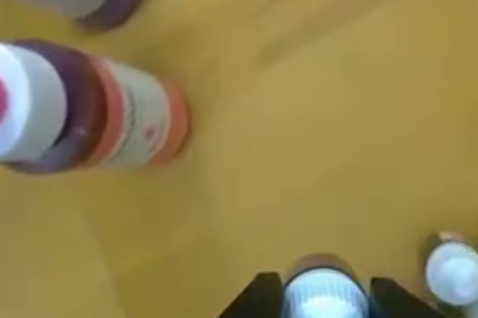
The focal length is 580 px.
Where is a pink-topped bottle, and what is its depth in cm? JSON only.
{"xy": [41, 107], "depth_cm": 13.0}
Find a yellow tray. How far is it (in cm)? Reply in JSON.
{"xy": [370, 22], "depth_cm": 20.5}
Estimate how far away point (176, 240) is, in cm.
22.4
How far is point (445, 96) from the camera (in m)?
0.203
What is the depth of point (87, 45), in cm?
22.1
